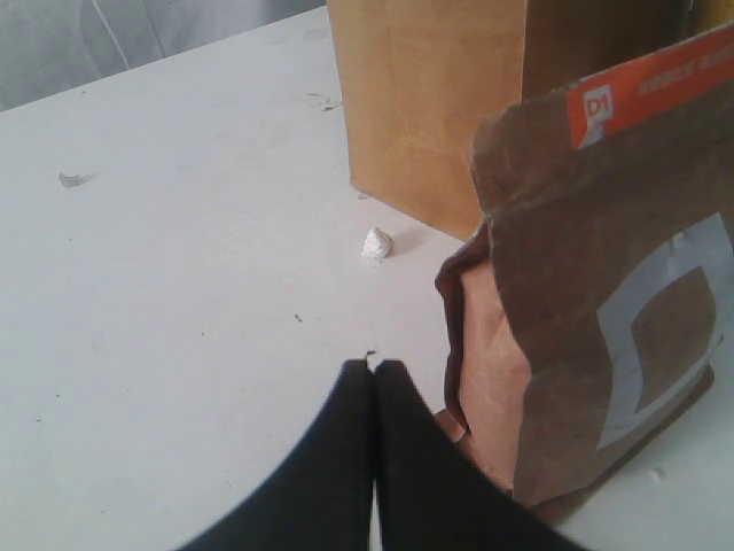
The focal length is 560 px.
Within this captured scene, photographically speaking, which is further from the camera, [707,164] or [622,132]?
[707,164]

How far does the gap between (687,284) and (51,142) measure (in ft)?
1.840

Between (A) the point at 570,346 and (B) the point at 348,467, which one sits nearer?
(B) the point at 348,467

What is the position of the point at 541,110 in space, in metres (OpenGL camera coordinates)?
(0.041, 0.032, -0.131)

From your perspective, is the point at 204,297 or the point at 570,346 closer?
the point at 570,346

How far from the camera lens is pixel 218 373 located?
307mm

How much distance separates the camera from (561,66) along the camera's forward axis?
271 millimetres

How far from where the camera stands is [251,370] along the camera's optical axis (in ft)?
1.002

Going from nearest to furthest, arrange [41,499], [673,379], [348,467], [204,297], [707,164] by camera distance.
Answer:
1. [348,467]
2. [707,164]
3. [673,379]
4. [41,499]
5. [204,297]

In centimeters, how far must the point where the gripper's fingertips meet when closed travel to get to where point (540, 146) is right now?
7.1

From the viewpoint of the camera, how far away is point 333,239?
377 millimetres

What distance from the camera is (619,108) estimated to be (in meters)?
0.139

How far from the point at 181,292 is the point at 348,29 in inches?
7.46

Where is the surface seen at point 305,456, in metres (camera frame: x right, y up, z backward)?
(-0.008, -0.029, -0.080)

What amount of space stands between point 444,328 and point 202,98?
0.396 m

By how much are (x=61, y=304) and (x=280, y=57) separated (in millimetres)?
375

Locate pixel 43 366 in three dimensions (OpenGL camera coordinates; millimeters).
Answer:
(-186, -67, -331)

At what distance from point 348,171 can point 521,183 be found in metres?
0.305

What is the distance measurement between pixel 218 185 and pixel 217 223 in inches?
1.99

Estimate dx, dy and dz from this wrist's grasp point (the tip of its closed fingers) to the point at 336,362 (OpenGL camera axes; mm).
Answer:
(-17, -28, -181)

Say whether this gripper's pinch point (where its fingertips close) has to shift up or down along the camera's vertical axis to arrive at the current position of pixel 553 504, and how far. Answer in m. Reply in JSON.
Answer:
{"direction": "down", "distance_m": 0.071}

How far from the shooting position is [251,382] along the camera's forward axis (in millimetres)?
299

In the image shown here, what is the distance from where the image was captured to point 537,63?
260 millimetres

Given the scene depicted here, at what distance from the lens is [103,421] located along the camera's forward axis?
29.5 cm

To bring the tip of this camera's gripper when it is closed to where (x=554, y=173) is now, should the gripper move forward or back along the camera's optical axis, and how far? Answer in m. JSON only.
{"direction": "forward", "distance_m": 0.020}

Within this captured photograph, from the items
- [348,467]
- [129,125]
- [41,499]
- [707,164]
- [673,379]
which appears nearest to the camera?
[348,467]

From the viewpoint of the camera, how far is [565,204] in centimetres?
14.6
